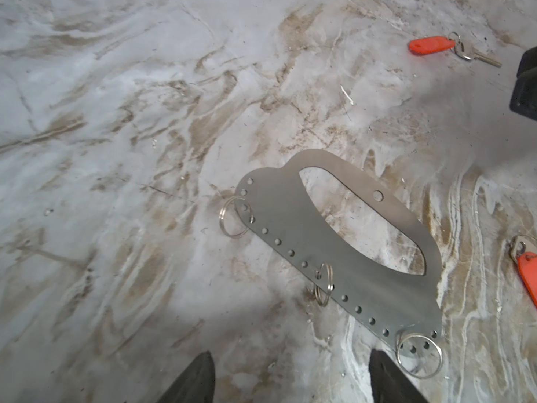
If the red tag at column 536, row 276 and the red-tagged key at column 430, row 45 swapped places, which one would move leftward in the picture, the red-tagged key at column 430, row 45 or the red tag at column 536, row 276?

the red tag

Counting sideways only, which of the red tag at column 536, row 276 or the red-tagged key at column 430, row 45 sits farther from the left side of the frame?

the red tag

